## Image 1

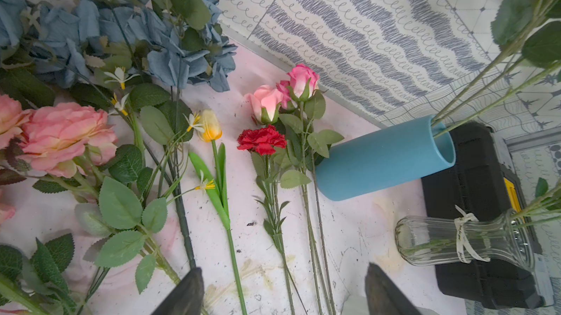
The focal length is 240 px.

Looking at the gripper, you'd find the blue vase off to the right in this shot.
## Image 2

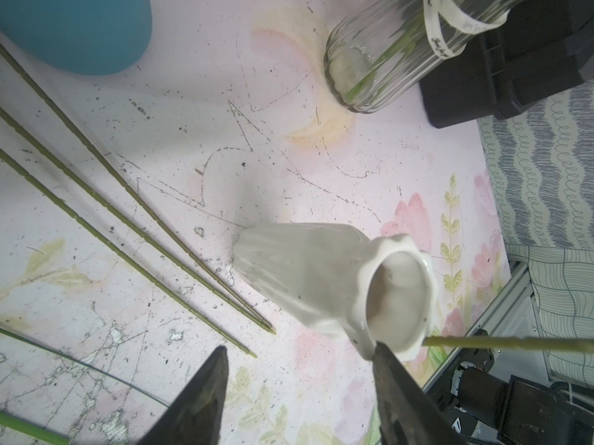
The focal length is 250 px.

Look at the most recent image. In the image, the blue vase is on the left.
